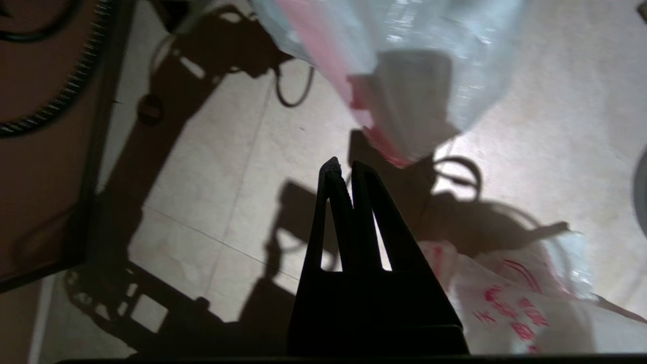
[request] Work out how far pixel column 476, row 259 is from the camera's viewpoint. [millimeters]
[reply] 468 millimeters.
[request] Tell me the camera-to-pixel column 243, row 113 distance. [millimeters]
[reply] 554 millimeters.
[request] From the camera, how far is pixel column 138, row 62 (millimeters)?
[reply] 603 millimeters.
